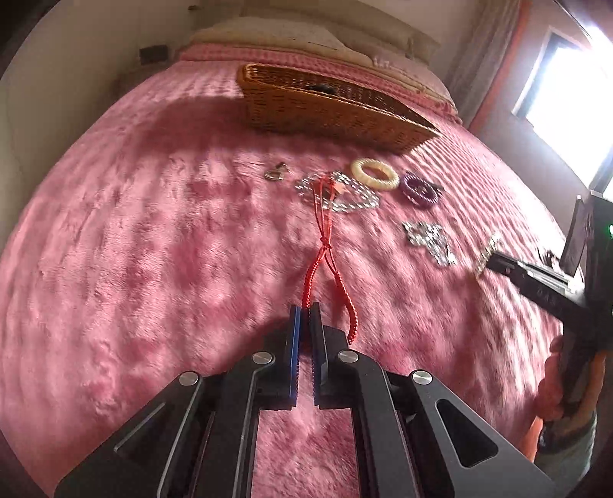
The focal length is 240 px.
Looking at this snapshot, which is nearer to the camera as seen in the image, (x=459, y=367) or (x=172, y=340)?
(x=172, y=340)

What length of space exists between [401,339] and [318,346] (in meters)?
0.074

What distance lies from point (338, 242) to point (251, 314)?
0.264 feet

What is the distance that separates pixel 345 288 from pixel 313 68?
95.8 cm

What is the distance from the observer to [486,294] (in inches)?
6.98

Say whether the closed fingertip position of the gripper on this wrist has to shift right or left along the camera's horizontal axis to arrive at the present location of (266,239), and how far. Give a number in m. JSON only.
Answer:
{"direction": "left", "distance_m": 0.026}

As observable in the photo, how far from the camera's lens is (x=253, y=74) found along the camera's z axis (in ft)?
0.966

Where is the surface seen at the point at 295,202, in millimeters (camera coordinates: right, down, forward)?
(-8, -40, 181)

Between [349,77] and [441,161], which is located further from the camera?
[349,77]

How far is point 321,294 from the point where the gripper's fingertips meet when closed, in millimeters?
16

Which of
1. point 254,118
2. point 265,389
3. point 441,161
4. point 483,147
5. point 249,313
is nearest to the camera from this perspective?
point 265,389

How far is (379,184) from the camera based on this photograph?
0.744ft

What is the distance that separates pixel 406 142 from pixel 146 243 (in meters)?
0.327

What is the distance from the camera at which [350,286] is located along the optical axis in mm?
145

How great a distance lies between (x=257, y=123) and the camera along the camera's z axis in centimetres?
24.2

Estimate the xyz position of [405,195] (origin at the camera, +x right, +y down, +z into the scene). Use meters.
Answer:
(0.109, -0.063, 0.237)

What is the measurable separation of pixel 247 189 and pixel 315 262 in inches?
3.26

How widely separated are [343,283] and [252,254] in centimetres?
5.9

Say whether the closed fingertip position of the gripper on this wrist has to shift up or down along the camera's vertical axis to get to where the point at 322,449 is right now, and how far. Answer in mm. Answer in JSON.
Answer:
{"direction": "down", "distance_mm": 56}

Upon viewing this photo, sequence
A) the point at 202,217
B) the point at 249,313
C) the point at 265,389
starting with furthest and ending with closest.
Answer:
the point at 202,217 → the point at 249,313 → the point at 265,389

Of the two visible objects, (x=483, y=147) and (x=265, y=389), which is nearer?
(x=265, y=389)

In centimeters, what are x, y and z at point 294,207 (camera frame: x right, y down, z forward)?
(-0.9, -3.5, 17.7)

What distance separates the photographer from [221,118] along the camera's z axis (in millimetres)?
249

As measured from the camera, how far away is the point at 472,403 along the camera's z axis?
10.8cm

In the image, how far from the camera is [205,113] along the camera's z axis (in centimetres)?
25.4

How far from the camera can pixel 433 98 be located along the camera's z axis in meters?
1.124

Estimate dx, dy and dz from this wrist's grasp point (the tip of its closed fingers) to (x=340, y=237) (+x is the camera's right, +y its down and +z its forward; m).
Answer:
(0.025, -0.046, 0.038)
